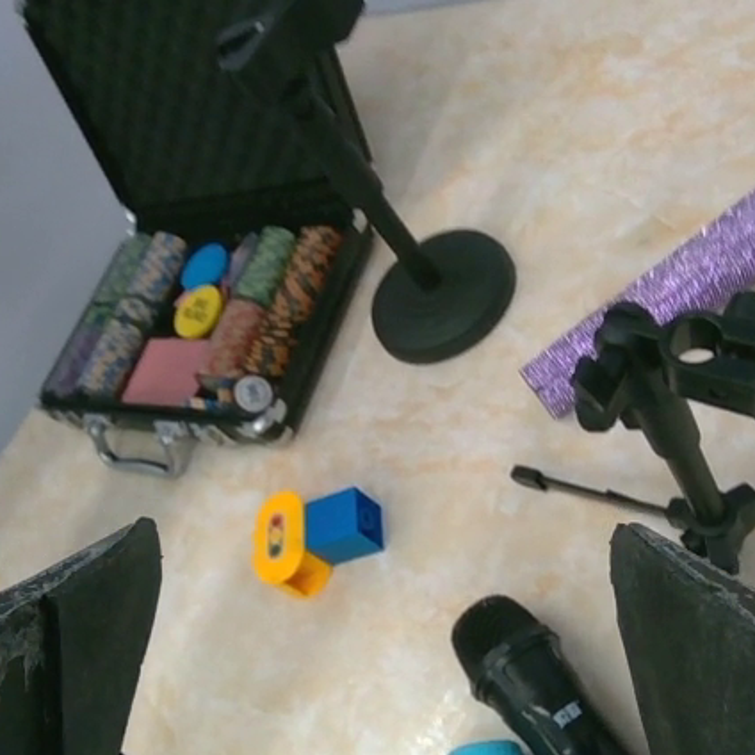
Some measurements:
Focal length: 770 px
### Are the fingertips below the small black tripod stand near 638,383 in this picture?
Yes.

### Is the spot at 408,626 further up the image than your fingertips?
No.

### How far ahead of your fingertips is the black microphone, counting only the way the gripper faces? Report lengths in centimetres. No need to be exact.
Around 7 cm.

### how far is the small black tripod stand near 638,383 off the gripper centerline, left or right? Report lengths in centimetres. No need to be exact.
8 cm right.

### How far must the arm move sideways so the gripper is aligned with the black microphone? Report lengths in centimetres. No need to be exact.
5 cm right.

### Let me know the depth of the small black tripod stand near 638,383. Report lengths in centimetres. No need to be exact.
Around 25 cm.

